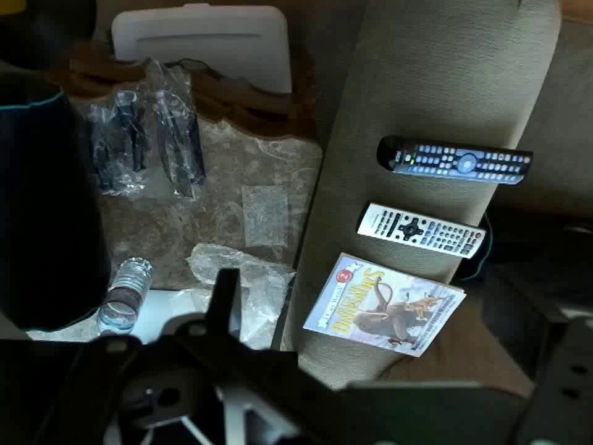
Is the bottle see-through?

Yes, it's clear.

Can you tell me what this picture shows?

A dim indoor scene seen past a dark gripper, with two remotes and an illustrated book on a padded surface beside a tabletop holding plastic-wrapped items and a clear bottle.

How far from the camera would you say the book at pixel <384, 306> is in centimetres? Leave out the unit.

74.3

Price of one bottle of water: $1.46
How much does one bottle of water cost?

One bottle of water costs $1.46.

Which one is closer up, the armrest at pixel <437, 81> or the point at pixel <221, 160>?

armrest

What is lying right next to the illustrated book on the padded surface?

A white remote is lying next to the book.

